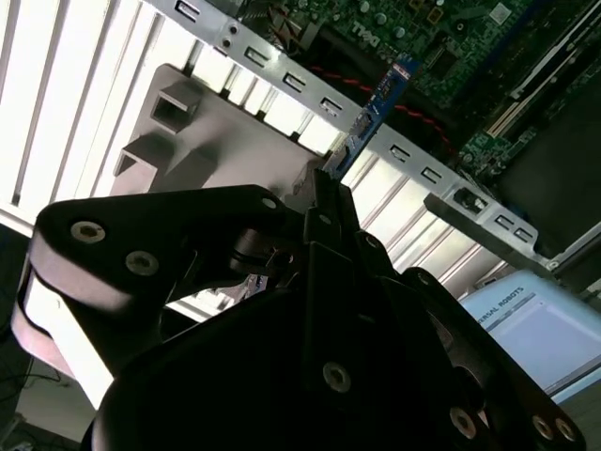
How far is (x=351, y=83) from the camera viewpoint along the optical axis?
19.2 centimetres

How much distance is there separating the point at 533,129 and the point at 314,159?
20.4 centimetres

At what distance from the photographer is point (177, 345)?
0.216 ft

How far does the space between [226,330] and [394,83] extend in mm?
120

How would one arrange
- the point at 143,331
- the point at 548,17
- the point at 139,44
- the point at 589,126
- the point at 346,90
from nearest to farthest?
the point at 143,331, the point at 346,90, the point at 548,17, the point at 589,126, the point at 139,44

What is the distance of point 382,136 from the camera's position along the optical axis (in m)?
0.20

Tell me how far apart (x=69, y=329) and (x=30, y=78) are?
400 mm

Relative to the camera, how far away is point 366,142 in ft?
0.52

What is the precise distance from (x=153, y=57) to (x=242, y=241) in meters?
0.31

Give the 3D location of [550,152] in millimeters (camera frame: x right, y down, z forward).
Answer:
(215, -60, 314)

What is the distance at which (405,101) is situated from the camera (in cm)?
19.7

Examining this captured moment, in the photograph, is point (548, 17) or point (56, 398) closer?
point (548, 17)

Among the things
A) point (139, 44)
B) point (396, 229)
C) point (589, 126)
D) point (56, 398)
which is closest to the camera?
point (589, 126)

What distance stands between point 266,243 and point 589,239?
0.699 feet

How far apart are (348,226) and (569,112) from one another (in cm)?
29.6

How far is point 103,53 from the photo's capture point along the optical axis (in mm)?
345

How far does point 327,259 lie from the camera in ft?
0.32

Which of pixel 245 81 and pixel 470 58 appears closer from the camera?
pixel 470 58

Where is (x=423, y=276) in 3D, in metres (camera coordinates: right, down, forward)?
(0.042, 0.018, 0.125)

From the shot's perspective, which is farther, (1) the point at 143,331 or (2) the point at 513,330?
(2) the point at 513,330

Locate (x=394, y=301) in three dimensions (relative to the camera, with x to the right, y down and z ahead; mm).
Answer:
(24, 20, 94)

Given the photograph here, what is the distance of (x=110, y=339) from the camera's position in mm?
70

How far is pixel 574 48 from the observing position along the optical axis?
24.3cm
